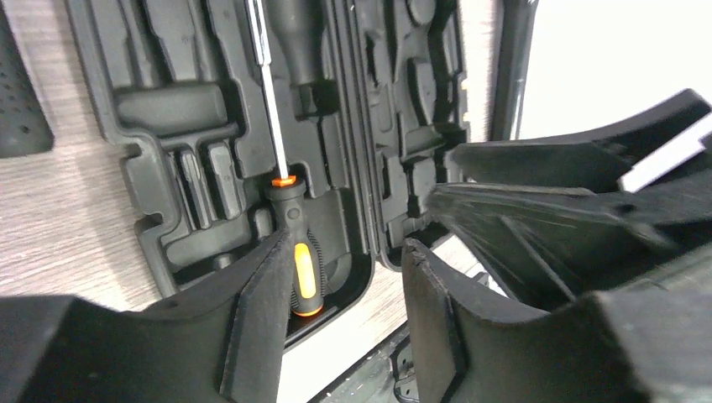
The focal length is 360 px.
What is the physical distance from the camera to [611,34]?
474mm

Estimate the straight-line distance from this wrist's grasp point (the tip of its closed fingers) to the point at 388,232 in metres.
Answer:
0.188

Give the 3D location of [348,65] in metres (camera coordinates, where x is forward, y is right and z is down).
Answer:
(0.244, -0.005, -0.092)

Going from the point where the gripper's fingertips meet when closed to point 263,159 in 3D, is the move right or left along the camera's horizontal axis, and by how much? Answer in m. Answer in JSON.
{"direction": "left", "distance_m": 0.051}

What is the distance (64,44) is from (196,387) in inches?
7.13

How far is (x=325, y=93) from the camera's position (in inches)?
9.87

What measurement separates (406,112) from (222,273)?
262 millimetres

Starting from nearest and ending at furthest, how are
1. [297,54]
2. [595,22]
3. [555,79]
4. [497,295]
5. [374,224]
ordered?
[497,295] < [297,54] < [374,224] < [595,22] < [555,79]

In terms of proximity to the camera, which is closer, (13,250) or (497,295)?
(497,295)

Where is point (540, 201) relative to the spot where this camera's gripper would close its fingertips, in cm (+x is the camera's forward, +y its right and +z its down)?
(0.4, 8.2, -1.9)

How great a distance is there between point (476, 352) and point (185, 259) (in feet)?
0.596

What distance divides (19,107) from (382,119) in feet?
0.750

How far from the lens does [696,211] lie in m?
0.120

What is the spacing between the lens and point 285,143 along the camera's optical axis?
0.221 m

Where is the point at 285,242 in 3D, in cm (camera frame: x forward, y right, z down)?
(13.1, -2.5, 1.4)

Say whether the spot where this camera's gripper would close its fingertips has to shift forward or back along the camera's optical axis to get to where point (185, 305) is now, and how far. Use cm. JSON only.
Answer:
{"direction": "back", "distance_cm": 7.4}

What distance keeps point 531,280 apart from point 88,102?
229 millimetres

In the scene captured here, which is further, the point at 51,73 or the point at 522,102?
the point at 522,102

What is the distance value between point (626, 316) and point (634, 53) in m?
0.582

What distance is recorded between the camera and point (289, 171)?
23.5 centimetres

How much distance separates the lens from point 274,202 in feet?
0.728

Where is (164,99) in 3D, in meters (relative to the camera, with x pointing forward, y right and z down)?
(0.180, -0.095, -0.051)

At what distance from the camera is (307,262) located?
23.2cm

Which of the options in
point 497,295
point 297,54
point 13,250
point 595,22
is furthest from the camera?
point 595,22

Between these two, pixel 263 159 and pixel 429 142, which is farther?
pixel 429 142

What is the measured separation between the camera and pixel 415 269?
0.108m

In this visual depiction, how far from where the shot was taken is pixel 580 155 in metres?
0.190
